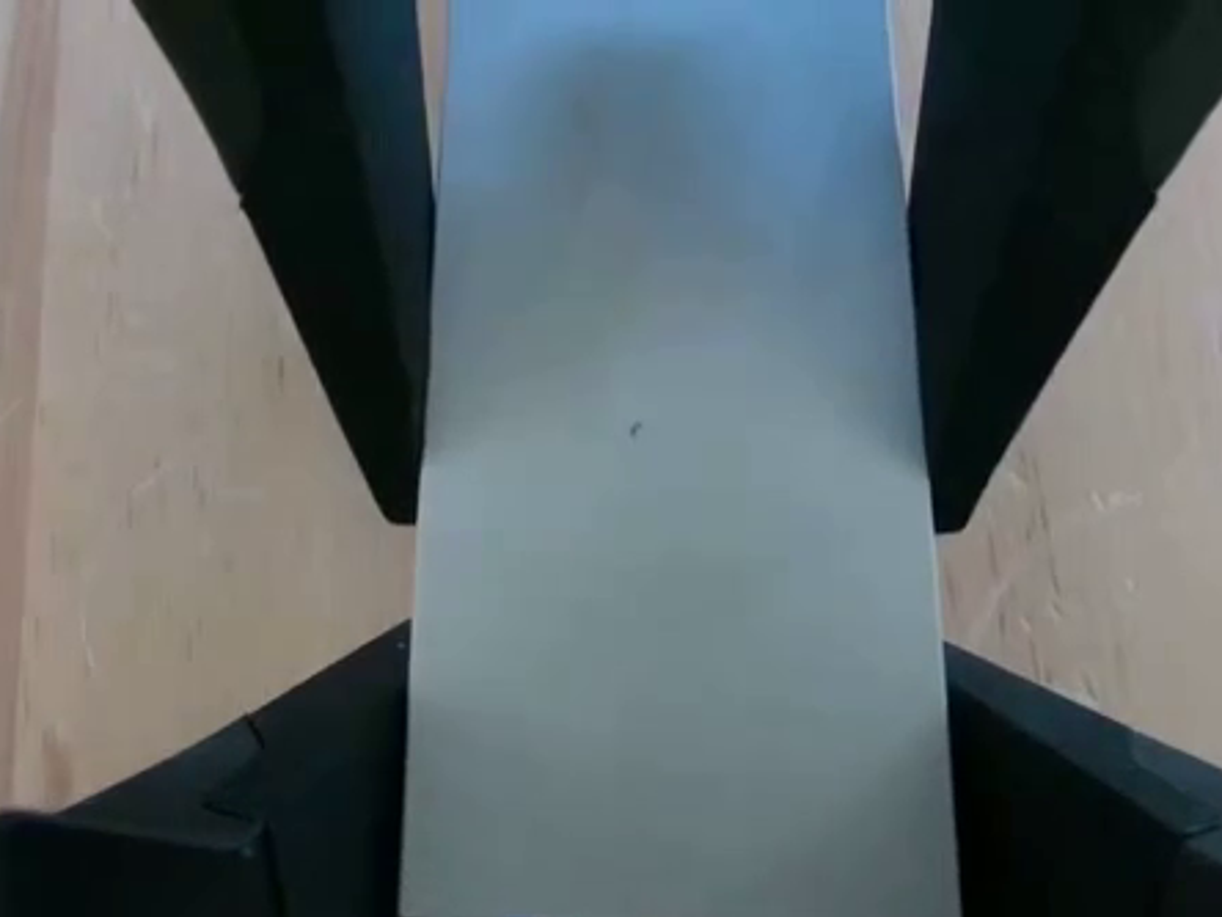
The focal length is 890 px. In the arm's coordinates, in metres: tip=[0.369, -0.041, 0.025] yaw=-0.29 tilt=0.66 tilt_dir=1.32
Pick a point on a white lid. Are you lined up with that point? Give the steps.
White lid: pixel (681, 524)
Going straight down, the gripper lands at: (659, 659)
Offset right in the picture ≈ 0.002 m
Offset up in the picture ≈ 0.009 m
Picture right, in the arm's axes = (cos(yaw), sin(yaw)) = (cos(-0.29), sin(-0.29)) = (0.958, -0.286)
Picture up, in the arm's axes = (-sin(yaw), cos(yaw)) = (0.286, 0.958)
Move = offset right × picture right + offset up × picture up = 0.002 × (0.958, -0.286) + 0.009 × (0.286, 0.958) = (0.004, 0.008) m
Target = tip + move = (0.369, -0.041) + (0.004, 0.008) = (0.373, -0.033) m
Distance to move = √(0.004² + 0.008²) = 0.009 m
Lined up (within 0.02 m)? 0.009 < 0.02, so yes
